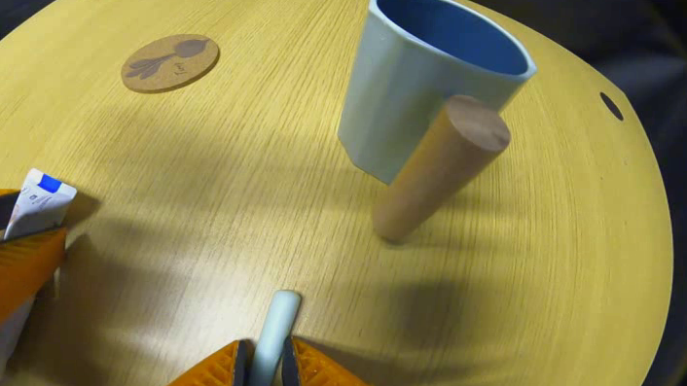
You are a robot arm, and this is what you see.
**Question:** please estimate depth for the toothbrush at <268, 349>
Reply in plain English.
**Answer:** I'd say 0.121 m.

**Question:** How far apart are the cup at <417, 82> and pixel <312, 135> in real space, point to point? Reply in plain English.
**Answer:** approx 0.091 m

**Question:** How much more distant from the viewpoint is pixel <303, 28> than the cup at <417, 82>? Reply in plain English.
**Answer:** Close to 0.137 m.

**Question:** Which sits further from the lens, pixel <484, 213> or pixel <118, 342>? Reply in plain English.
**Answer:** Pixel <484, 213> lies farther out.

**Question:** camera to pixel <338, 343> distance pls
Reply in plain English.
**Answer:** 0.135 m, roughly.

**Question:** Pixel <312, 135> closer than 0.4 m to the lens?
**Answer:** yes

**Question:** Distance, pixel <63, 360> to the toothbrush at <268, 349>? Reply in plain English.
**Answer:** Close to 0.123 m.

